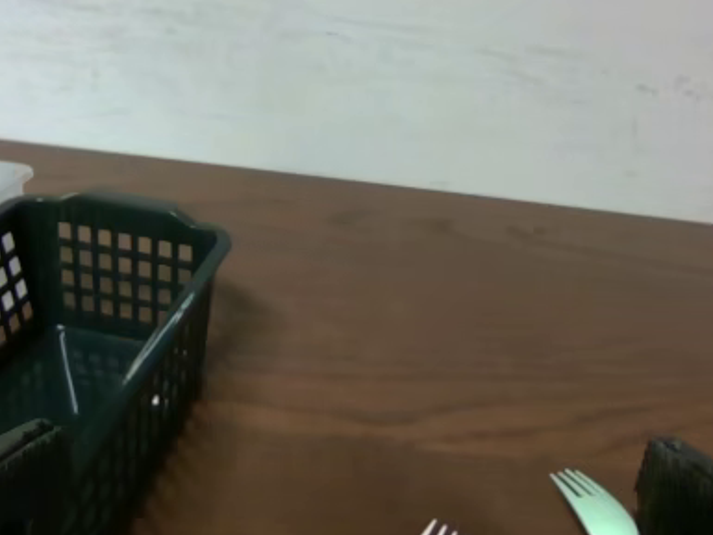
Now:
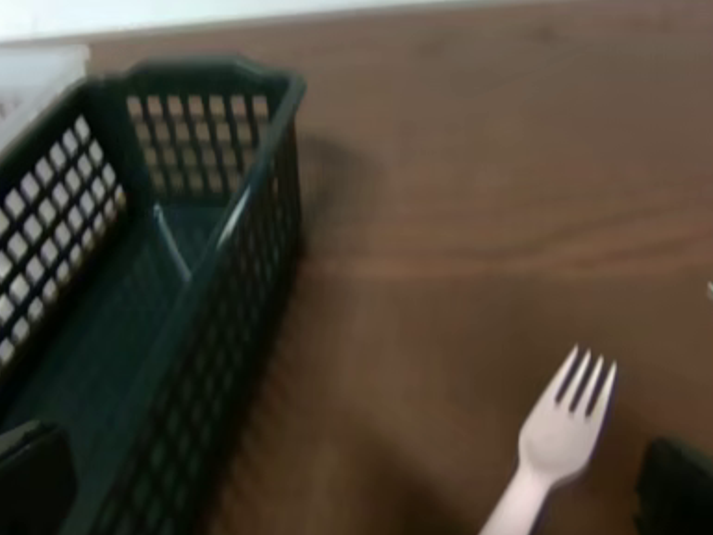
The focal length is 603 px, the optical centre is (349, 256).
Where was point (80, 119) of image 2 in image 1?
[8, 234]
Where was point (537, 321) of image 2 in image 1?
[404, 489]
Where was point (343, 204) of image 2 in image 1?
[243, 352]
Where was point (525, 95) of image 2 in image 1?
[418, 277]
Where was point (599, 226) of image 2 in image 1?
[466, 407]
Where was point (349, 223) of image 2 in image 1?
[246, 370]
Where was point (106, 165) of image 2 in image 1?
[20, 280]
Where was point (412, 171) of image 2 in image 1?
[311, 330]
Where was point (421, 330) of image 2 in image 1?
[298, 485]
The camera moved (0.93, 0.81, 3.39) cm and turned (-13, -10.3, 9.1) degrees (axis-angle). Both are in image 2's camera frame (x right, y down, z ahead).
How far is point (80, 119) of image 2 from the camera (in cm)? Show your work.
Same point in image 1: (8, 234)
Lens distortion: small
Without the rotation = (8, 234) rotated by (13, 10.3, -9.1) degrees = (123, 145)
Parallax in x = 123 - 80 = 43 px
Pixels from centre = 123 - 349 = -226 px
Depth = (focal length × move right - pixels from centre × move ahead) / parallax = (603 × 0.93 - (-226) × 3.39) / 43 = (560.79 - (-766.14)) / 43 = 1326.93 / 43 = 30.9 cm
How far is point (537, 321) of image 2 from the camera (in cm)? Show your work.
Same point in image 1: (404, 489)
Lens distortion: small
Without the rotation = (404, 489) rotated by (13, 10.3, -9.1) degrees = (535, 328)
Parallax in y = 328 - 321 = 7 px, too small to triangulate
Depth ≈ 27.2 cm
